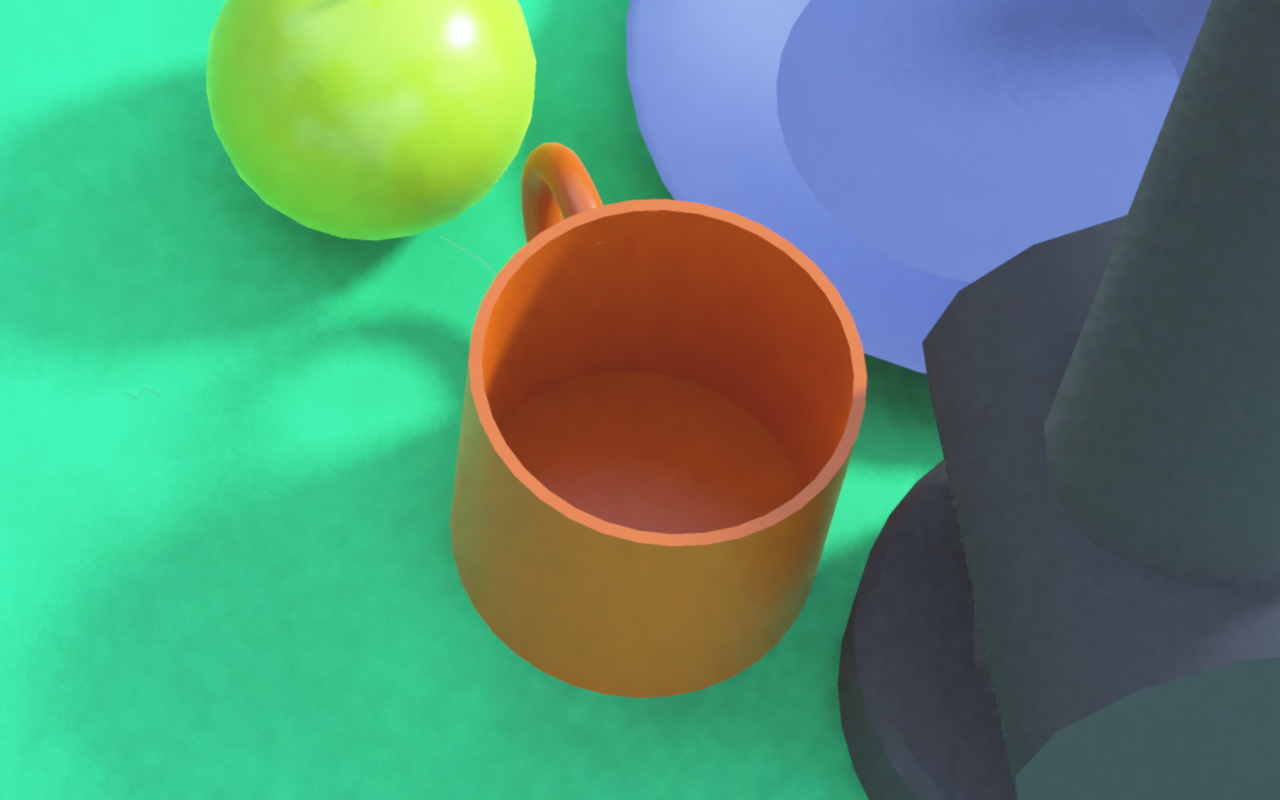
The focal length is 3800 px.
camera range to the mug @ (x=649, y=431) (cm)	94.8
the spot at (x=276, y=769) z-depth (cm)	89.8
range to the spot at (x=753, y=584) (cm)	87.7
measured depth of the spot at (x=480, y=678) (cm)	91.5
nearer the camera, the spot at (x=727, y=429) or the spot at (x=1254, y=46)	spot at (x=1254, y=46)
